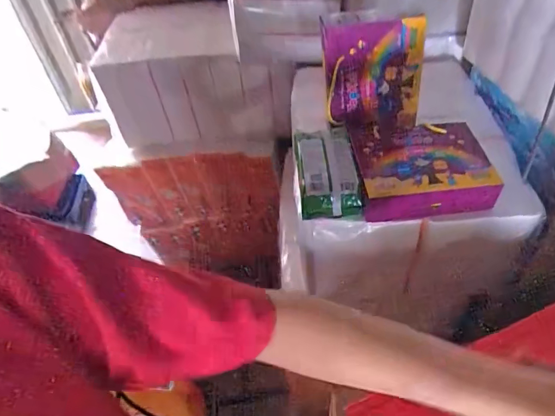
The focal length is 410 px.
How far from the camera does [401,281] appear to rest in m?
0.861

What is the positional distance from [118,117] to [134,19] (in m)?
0.333

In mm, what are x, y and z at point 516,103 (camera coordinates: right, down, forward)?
(582, -255, 940)

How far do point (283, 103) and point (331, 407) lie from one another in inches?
32.70

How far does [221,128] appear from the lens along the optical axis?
1425mm

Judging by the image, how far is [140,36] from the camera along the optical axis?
1273 mm

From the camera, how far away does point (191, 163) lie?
141.9 centimetres

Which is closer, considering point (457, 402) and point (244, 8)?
point (457, 402)

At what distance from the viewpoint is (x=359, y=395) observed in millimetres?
879

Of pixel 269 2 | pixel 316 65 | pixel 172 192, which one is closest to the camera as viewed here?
pixel 269 2

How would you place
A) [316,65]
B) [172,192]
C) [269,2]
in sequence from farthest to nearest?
[172,192] → [316,65] → [269,2]

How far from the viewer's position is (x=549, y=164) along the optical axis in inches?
30.39

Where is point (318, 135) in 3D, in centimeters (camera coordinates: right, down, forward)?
(8.8, -14.9, 86.0)

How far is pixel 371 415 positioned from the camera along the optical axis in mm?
862

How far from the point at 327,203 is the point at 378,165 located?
0.451 feet

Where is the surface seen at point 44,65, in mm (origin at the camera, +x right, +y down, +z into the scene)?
(-1205, -749, 2434)

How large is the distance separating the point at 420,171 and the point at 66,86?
2265 mm

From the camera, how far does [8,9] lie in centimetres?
231.3

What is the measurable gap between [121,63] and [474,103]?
101.7 cm

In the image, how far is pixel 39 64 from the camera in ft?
8.043

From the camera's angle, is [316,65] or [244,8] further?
[316,65]

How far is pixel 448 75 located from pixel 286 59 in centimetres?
46.0

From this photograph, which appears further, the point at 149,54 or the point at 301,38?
the point at 149,54
